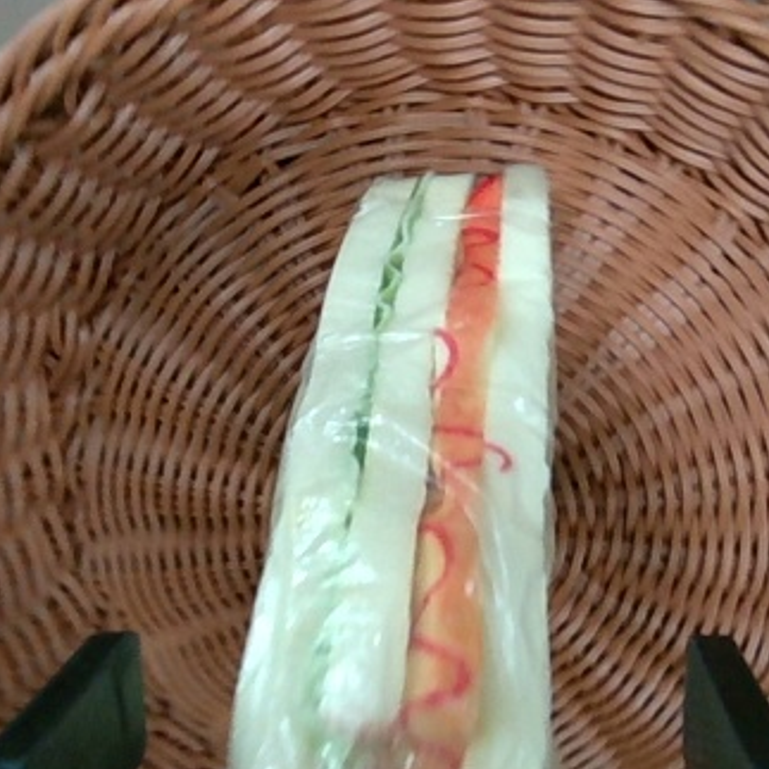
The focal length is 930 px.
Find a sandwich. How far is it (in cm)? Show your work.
Location: (413, 532)
Edge pixels: (270, 531), (551, 526)
Size in pixels = √((551 - 270)² + (531 - 526)²) = 281 px
Real size ≈ 5.2 cm
Distance from the camera = focal length · real size / size in pixels = 930 · 5.2 / 281 = 17.2 cm
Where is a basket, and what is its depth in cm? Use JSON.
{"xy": [8, 365], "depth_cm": 24.2}
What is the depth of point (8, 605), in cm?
25.0
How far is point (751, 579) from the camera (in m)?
0.256
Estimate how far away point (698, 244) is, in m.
0.241
